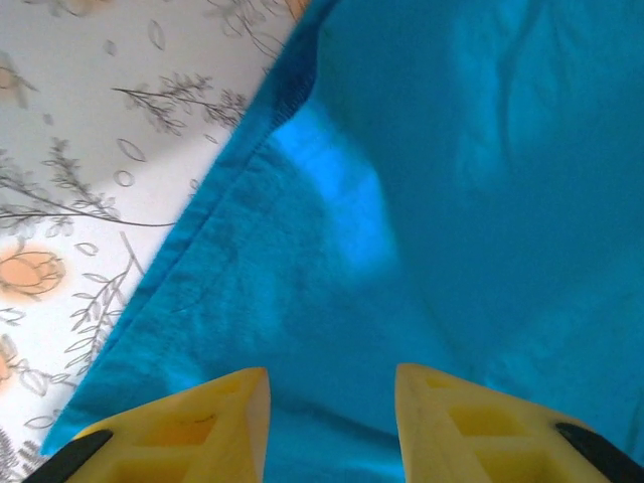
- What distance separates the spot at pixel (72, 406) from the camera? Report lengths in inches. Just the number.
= 6.0
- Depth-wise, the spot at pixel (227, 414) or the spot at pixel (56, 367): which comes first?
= spot at pixel (227, 414)
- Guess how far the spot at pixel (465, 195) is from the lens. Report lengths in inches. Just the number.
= 9.6
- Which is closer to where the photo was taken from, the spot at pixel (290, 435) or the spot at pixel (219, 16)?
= spot at pixel (219, 16)
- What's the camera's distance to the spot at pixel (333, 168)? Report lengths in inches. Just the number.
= 7.6
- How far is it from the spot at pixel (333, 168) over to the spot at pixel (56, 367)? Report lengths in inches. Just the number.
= 5.7
